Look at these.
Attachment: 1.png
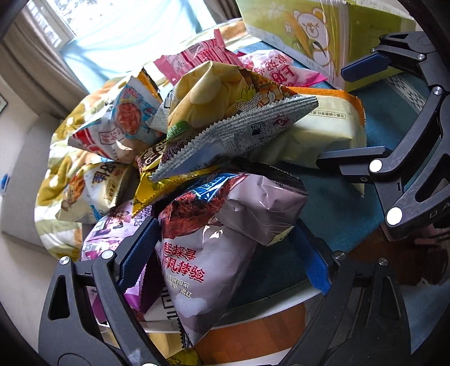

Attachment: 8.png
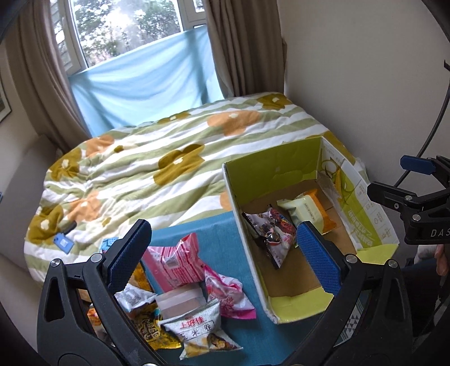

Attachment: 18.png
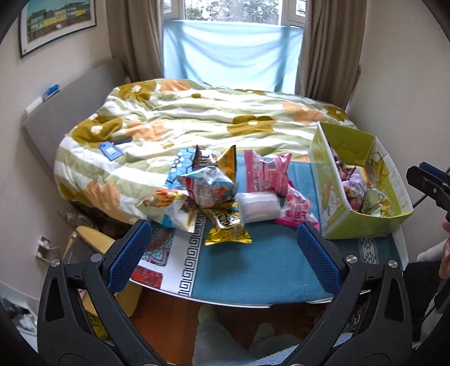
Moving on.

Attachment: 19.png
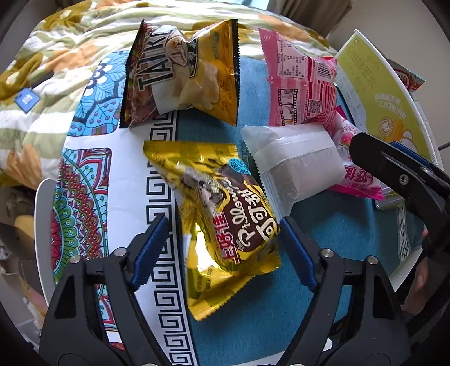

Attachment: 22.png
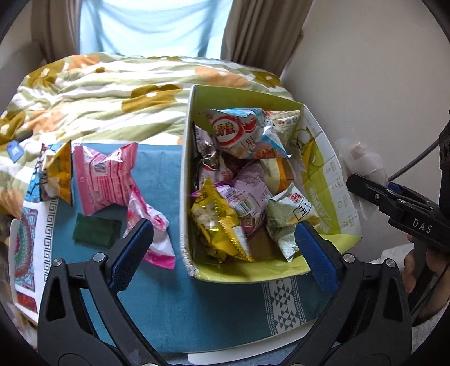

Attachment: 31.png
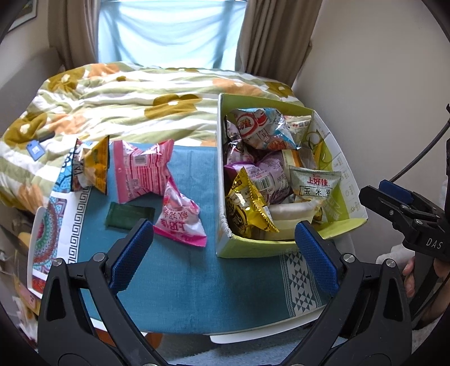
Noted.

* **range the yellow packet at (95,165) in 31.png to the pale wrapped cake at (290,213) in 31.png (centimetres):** 34.4
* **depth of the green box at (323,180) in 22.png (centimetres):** 26.7
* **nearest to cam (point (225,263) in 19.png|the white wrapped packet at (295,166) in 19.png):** point (225,263) in 19.png
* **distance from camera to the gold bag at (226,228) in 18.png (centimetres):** 28.5
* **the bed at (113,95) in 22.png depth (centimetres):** 60.9
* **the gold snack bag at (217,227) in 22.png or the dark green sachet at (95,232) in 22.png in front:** gold snack bag
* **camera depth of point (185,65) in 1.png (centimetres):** 19.4
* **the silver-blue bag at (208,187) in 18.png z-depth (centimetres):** 32.4
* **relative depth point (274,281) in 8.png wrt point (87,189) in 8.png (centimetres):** -50.5
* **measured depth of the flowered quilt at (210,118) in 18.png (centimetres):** 90.9
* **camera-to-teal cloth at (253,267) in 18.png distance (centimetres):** 28.4
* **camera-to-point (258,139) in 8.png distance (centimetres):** 79.3
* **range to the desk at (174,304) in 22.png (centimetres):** 18.6
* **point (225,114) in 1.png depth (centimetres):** 9.9
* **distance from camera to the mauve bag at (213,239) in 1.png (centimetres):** 8.1
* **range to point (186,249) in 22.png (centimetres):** 13.2
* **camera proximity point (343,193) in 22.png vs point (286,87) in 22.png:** point (343,193) in 22.png
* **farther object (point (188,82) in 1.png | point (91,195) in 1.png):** point (91,195) in 1.png
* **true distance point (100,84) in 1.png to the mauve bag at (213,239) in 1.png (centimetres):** 158.5
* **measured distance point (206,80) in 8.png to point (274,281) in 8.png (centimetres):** 134.6
